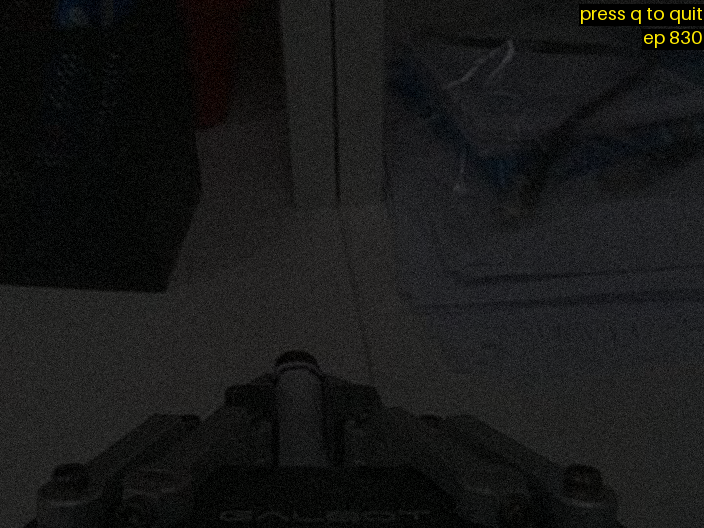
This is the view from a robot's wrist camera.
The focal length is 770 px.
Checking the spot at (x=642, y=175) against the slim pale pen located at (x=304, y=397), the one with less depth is the slim pale pen located at (x=304, y=397).
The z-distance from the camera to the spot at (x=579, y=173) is 12 inches.
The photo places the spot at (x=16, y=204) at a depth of 11 inches.
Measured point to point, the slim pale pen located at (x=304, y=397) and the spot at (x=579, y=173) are 7 inches apart.
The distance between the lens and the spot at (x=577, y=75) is 13 inches.
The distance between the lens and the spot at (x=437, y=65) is 13 inches.
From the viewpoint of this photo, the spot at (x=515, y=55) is 13 inches away.
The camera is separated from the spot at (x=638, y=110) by 13 inches.
